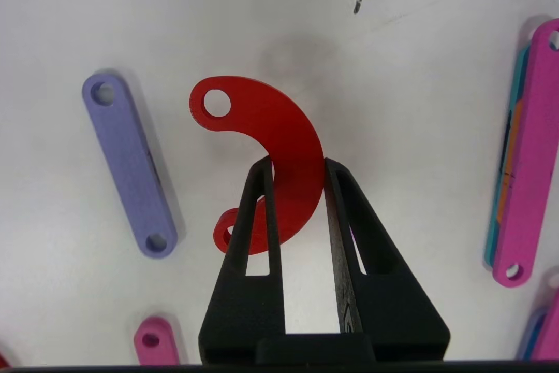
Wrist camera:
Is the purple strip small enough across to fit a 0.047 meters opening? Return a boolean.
true
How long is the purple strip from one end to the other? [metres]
End to end, the purple strip spans about 0.087 meters.
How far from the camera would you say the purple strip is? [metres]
The purple strip has a depth from the camera of 0.151 meters.
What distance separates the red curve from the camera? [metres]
Seen from the camera, the red curve lies at a depth of 0.116 meters.
